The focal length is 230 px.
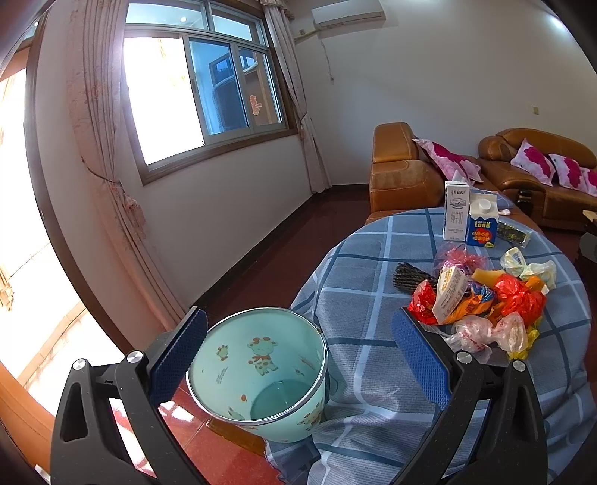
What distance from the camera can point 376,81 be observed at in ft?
6.439

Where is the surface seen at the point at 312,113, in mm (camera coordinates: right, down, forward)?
(161, -1550, 2390)

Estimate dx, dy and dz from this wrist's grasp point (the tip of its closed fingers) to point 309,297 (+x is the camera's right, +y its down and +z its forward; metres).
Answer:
(0.027, 0.092, 0.417)

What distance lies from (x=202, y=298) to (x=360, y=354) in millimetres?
1282

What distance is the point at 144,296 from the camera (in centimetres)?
88.3

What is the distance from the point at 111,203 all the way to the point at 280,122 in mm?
1935

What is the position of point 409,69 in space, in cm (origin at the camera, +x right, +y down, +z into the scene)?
(119.5, -190.6, 173.0)

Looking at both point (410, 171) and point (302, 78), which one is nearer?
point (410, 171)

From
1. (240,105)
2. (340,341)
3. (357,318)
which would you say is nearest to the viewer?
(340,341)

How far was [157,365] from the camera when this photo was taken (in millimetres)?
62

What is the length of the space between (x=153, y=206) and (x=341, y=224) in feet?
5.300

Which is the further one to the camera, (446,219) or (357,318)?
(446,219)

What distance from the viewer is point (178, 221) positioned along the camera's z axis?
1178mm

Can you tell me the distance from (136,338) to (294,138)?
2274mm

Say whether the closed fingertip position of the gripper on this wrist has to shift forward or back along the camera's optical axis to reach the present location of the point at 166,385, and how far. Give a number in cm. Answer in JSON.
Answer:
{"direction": "back", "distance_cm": 6.8}

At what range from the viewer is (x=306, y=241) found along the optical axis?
6.478 feet

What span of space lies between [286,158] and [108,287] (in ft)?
6.283

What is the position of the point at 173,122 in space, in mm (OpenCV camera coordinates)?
(-767, -753, 1109)

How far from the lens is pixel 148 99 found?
0.907m

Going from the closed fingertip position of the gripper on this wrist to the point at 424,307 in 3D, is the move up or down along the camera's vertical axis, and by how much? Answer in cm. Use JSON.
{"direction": "down", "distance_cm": 4.7}

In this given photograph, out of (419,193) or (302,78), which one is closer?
(419,193)

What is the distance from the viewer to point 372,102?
2118 millimetres

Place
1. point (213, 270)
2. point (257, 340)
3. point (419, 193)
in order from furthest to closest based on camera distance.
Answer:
point (213, 270) → point (419, 193) → point (257, 340)

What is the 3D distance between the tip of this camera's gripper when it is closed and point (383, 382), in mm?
175

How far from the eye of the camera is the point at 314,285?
21.31 inches

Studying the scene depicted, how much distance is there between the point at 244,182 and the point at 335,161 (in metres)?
1.372

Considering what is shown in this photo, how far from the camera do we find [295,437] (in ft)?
1.020
